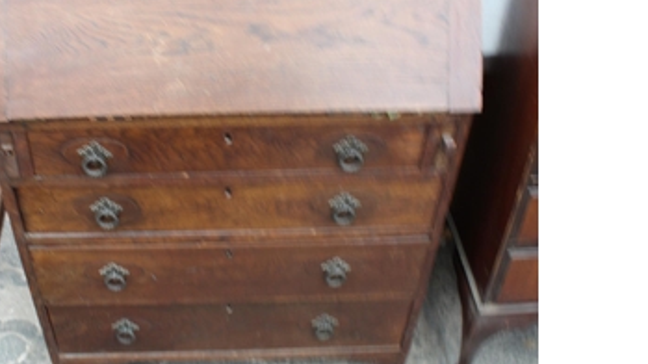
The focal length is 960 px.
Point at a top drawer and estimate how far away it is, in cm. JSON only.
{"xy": [234, 145], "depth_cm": 155.4}
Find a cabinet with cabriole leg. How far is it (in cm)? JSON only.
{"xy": [502, 138], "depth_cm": 171.0}
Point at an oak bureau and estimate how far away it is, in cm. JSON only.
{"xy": [227, 88], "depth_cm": 148.8}
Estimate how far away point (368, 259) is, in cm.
175.1
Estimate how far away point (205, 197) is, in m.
1.639
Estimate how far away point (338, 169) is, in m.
1.595
